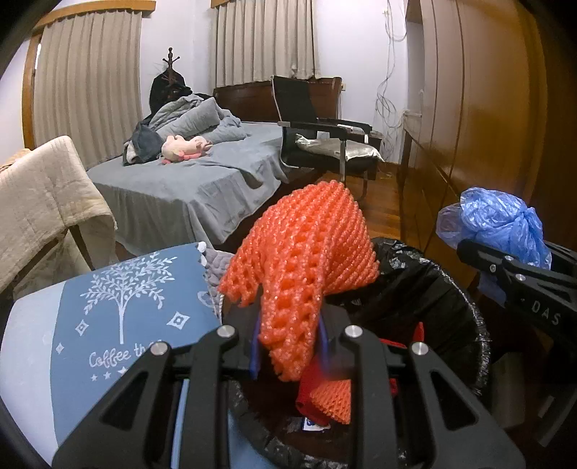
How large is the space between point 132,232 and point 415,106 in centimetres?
271.4

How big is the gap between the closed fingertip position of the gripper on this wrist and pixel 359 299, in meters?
0.280

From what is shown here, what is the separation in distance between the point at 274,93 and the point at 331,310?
131.1cm

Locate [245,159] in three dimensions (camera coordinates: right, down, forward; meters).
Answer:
(-0.226, -0.399, 1.082)

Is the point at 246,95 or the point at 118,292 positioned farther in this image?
the point at 246,95

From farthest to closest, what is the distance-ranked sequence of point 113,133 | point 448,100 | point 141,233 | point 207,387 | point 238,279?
point 113,133, point 141,233, point 448,100, point 238,279, point 207,387

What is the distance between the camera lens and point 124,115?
6.061 ft

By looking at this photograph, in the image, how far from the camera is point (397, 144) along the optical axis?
211.0 cm

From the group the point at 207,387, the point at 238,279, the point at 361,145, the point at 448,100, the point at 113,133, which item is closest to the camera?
the point at 207,387

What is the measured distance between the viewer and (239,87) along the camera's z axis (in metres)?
2.402

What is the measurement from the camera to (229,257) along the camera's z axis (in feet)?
1.552

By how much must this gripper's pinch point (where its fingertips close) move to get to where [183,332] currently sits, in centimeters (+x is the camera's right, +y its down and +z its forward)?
(-13.4, 8.7, 10.9)

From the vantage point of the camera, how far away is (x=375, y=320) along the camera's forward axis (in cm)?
34.2

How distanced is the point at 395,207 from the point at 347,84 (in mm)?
1515

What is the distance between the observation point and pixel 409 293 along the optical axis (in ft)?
1.003

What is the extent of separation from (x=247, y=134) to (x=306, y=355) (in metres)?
1.838

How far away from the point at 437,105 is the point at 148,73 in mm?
3227

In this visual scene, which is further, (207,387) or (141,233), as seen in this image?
(141,233)

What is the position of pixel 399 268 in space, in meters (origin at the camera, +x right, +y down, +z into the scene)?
(0.172, 0.049, 0.314)

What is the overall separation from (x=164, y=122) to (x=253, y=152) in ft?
2.935

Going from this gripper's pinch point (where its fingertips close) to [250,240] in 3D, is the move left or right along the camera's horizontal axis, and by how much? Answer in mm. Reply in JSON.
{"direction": "left", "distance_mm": 23}

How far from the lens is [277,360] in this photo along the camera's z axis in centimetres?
7.5

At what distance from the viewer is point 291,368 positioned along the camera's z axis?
74 mm

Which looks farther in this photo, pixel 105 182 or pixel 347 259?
pixel 105 182

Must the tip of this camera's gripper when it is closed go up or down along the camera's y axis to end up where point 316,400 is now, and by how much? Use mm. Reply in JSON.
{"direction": "down", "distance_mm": 158}

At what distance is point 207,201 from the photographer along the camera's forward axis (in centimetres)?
83.7

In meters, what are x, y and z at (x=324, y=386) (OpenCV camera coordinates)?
(0.044, 0.186, 0.226)
